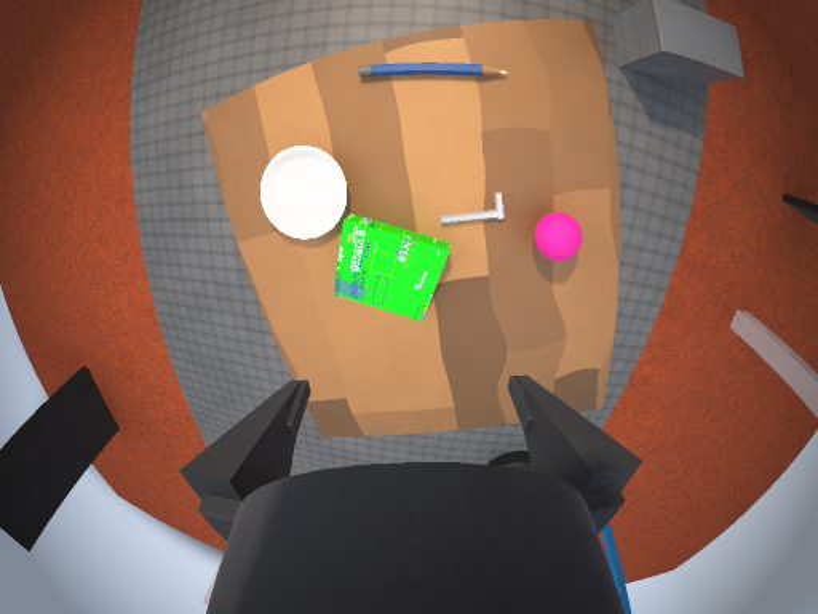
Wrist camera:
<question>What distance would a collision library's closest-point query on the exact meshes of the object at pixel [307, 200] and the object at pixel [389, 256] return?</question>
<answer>~5 mm</answer>
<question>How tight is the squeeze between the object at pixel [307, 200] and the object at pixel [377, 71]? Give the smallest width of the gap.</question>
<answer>~68 mm</answer>
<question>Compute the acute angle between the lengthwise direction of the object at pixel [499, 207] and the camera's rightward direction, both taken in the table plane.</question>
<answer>~9 deg</answer>
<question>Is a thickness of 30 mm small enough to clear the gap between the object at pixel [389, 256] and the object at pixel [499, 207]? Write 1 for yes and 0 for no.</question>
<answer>0</answer>
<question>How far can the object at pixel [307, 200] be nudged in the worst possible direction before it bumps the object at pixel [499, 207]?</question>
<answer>~78 mm</answer>
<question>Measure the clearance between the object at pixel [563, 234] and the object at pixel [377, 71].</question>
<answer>~117 mm</answer>
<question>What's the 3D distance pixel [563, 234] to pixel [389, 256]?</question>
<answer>~140 mm</answer>
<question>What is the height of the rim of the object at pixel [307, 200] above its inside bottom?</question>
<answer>~9 mm</answer>
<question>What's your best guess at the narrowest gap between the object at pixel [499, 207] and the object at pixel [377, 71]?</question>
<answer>~97 mm</answer>
